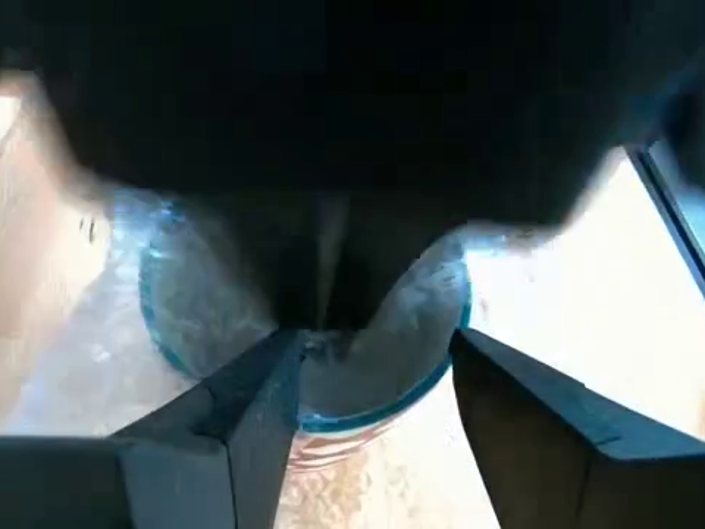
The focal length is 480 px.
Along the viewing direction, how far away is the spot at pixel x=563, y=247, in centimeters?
Estimated at 28.5 centimeters.
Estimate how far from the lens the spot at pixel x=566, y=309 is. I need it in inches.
Its depth is about 10.2 inches.
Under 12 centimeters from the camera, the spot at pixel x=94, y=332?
nope
